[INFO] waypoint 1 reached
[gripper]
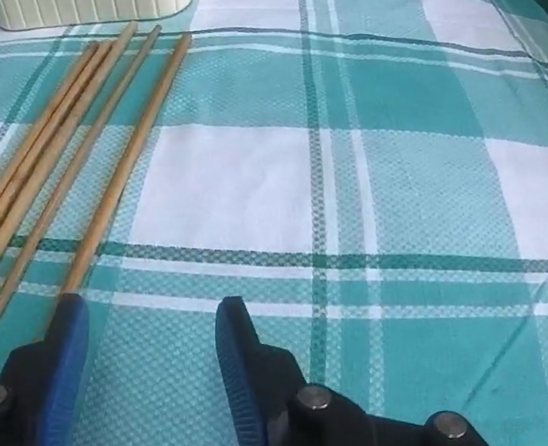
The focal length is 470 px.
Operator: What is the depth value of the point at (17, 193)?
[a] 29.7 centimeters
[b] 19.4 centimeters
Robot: [b]
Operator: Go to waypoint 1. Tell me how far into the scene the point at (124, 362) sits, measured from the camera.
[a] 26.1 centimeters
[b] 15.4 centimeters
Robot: [b]
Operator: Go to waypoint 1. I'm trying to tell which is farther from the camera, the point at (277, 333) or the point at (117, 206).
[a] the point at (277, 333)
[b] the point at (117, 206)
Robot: [b]
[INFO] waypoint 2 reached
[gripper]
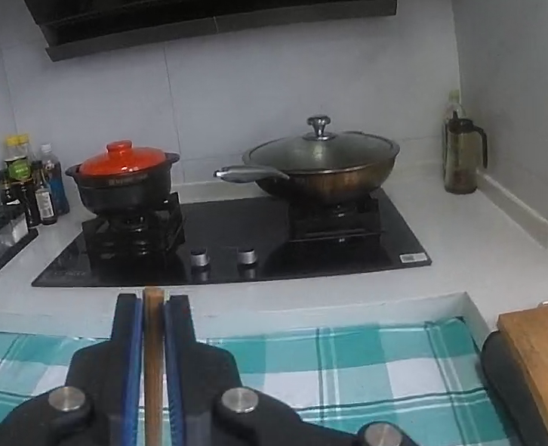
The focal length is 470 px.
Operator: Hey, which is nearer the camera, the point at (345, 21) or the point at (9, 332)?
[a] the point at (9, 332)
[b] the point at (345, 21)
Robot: [a]
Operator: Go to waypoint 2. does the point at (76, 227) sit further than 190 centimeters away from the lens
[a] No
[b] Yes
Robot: [a]
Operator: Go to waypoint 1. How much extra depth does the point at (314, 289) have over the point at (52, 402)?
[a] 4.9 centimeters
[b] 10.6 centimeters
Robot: [b]
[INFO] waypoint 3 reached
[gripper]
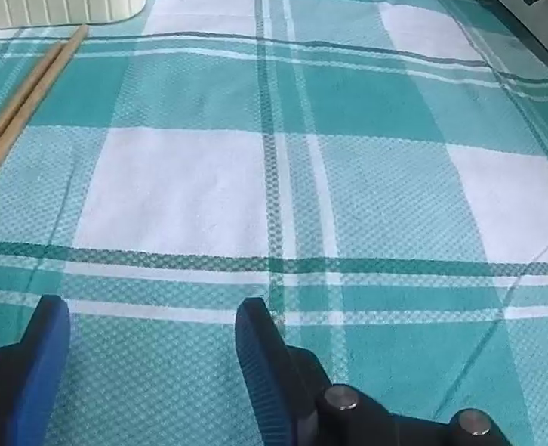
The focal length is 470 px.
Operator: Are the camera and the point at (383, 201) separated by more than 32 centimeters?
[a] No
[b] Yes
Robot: [a]
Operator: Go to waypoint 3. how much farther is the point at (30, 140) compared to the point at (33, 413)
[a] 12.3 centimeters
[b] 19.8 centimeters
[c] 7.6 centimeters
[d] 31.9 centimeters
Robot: [a]
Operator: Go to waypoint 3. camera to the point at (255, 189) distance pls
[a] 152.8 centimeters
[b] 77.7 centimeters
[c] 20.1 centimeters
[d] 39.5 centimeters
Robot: [c]
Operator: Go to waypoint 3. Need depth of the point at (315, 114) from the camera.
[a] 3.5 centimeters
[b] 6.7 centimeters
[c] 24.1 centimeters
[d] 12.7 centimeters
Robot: [c]
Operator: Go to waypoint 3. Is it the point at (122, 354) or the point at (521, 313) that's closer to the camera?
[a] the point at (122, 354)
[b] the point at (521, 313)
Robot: [a]
